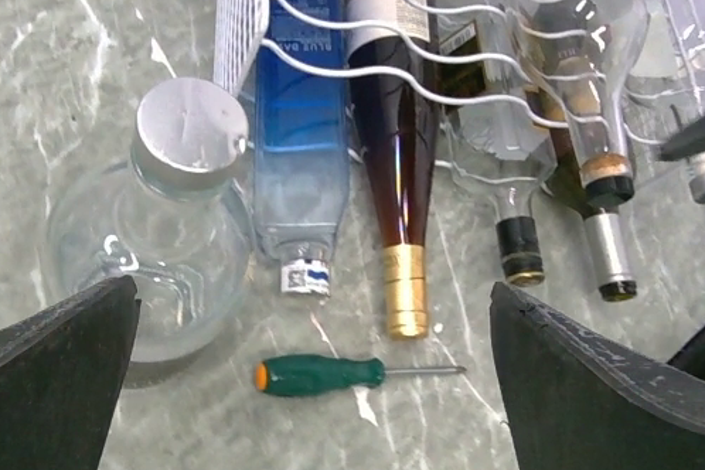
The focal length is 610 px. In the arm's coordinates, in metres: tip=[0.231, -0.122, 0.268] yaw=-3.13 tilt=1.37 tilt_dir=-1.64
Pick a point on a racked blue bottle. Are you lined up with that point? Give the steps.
Racked blue bottle: pixel (302, 169)
Spot straight below the gripper: (168, 432)
Offset right in the image ≈ 0.061 m
Offset up in the image ≈ 0.170 m
Image right, in the arm's axes = (cos(yaw), sin(yaw)) = (cos(-3.13), sin(-3.13)) = (-1.000, -0.012)
Image up, in the arm's axes = (-sin(yaw), cos(yaw)) = (0.012, -1.000)
Move = offset right × image right + offset up × image up = 0.061 × (-1.000, -0.012) + 0.170 × (0.012, -1.000) = (-0.059, -0.171) m
New position = tip + move = (0.231, -0.122) + (-0.059, -0.171) = (0.172, -0.293) m
Length of the move = √((-0.059)² + (-0.171)²) = 0.181 m
Lined up (within 0.02 m)? 0.181 ≥ 0.02, so no
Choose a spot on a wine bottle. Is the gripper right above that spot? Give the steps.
Wine bottle: pixel (394, 113)
Spot straight below the gripper: (168, 432)
Offset right in the image ≈ 0.126 m
Offset up in the image ≈ 0.225 m
Image right, in the arm's axes = (cos(yaw), sin(yaw)) = (cos(-3.13), sin(-3.13)) = (-1.000, -0.012)
Image up, in the arm's axes = (-sin(yaw), cos(yaw)) = (0.012, -1.000)
Move = offset right × image right + offset up × image up = 0.126 × (-1.000, -0.012) + 0.225 × (0.012, -1.000) = (-0.123, -0.227) m
New position = tip + move = (0.231, -0.122) + (-0.123, -0.227) = (0.108, -0.349) m
Length of the move = √((-0.123)² + (-0.227)²) = 0.258 m
Lined up (within 0.02 m)? 0.258 ≥ 0.02, so no
